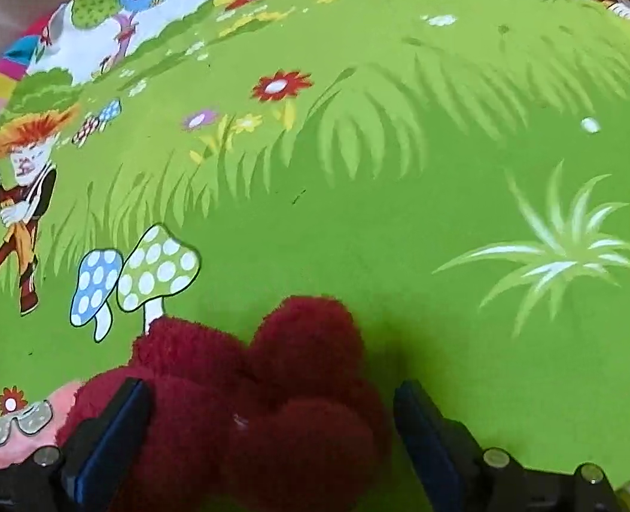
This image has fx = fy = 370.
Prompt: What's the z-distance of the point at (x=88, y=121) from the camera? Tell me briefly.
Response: The camera is 29.4 centimetres from the point at (x=88, y=121).

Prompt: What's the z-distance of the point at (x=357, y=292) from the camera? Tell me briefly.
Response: The camera is 15.4 centimetres from the point at (x=357, y=292).

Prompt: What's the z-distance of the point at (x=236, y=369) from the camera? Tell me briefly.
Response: The camera is 12.4 centimetres from the point at (x=236, y=369).

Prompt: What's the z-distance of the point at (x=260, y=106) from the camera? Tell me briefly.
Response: The camera is 21.8 centimetres from the point at (x=260, y=106).

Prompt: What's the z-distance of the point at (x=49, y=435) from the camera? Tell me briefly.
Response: The camera is 12.9 centimetres from the point at (x=49, y=435).

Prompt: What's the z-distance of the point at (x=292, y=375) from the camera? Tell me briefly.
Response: The camera is 11.5 centimetres from the point at (x=292, y=375).

